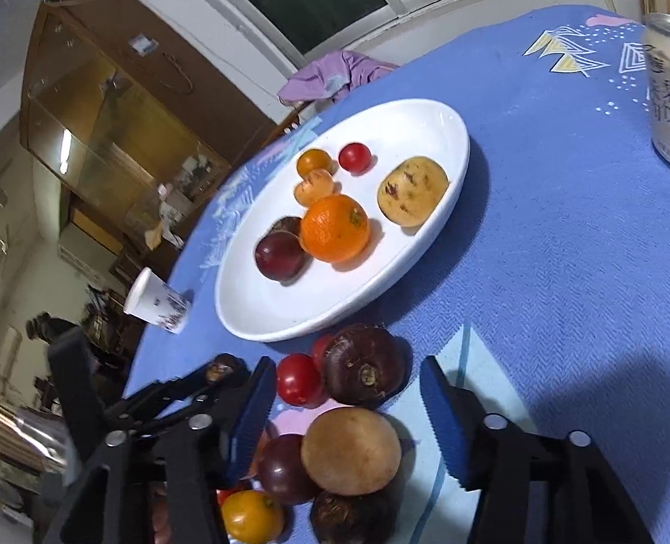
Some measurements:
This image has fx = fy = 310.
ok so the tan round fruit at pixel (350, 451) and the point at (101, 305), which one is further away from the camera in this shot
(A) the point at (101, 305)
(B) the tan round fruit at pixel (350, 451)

A

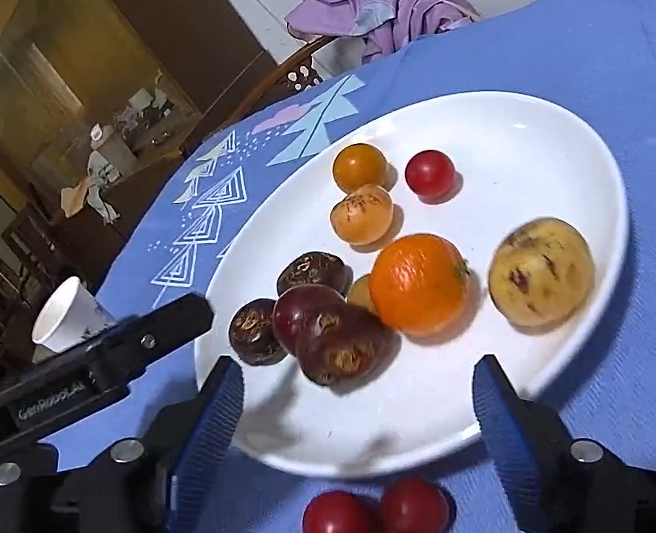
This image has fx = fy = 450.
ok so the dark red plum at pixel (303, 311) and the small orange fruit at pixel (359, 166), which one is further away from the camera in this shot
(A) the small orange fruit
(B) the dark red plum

A

